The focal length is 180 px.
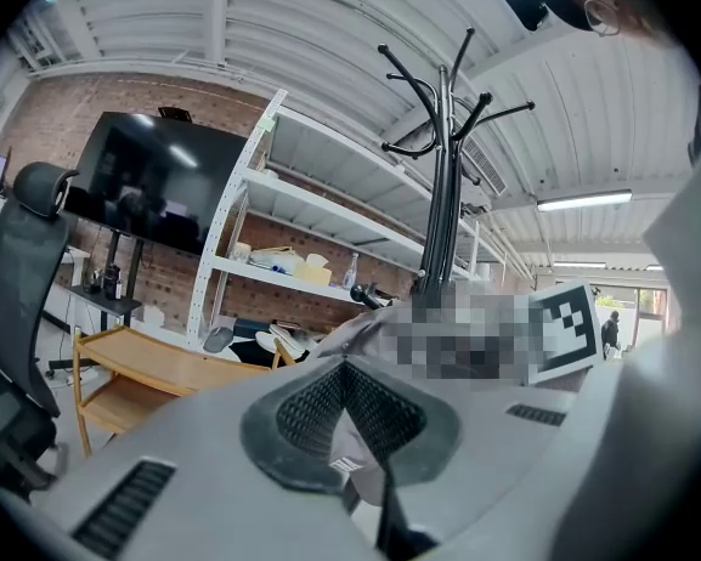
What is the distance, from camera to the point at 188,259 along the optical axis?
1.048 m

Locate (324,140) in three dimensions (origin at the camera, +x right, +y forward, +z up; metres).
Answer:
(-0.141, 0.881, 0.808)

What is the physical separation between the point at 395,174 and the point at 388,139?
1.006 meters

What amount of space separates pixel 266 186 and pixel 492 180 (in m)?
2.261

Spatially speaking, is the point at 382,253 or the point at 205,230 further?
the point at 382,253

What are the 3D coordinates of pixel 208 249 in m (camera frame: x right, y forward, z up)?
(-0.581, 0.624, 0.120)

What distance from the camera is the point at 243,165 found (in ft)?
2.115

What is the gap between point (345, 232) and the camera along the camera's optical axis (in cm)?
128.8

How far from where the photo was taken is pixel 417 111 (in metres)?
1.237

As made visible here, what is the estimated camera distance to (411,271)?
2.033 m

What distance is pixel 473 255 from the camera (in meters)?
1.560

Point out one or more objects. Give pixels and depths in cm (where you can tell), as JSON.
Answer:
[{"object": "cloth", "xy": [365, 330]}, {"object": "stand", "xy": [440, 204], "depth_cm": 27.0}]

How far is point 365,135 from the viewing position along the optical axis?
57.94 inches

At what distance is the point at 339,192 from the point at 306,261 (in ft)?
2.948

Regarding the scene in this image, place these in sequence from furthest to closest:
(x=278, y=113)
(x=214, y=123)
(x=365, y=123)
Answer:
(x=365, y=123), (x=214, y=123), (x=278, y=113)

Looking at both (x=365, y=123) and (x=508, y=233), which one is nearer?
(x=365, y=123)

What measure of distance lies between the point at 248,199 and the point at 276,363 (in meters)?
0.978

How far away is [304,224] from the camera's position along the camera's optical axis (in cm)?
130.9
